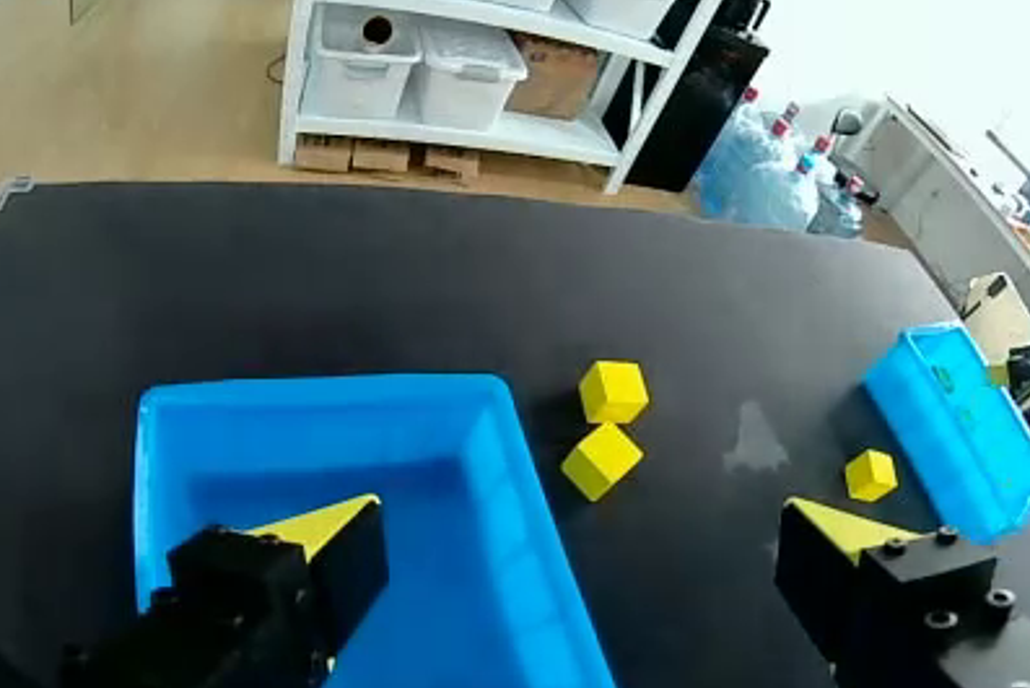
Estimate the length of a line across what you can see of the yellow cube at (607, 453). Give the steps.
Real span: about 4.2 cm
Edges: (575, 485), (627, 434)
Apparent span = sqrt((627 - 575)^2 + (485 - 434)^2) = 73 px
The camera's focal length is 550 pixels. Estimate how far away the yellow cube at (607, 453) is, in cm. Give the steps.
Depth = focal length * real span / apparent span = 550 * 4.2 / 73 = 31.6 cm
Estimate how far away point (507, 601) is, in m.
0.240
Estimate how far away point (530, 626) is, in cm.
22.2
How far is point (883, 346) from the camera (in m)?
0.570
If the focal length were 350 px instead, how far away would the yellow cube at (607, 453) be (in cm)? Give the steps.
Depth = focal length * real span / apparent span = 350 * 4.2 / 73 = 20.1 cm
